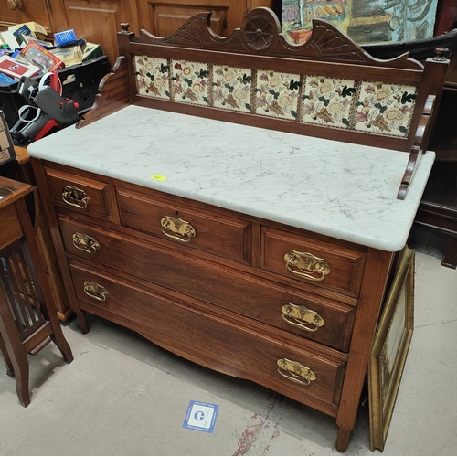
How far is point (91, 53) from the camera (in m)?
1.849
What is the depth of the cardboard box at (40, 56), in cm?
177.1
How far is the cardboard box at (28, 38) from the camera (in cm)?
185.4
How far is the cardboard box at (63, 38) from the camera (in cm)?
181.3
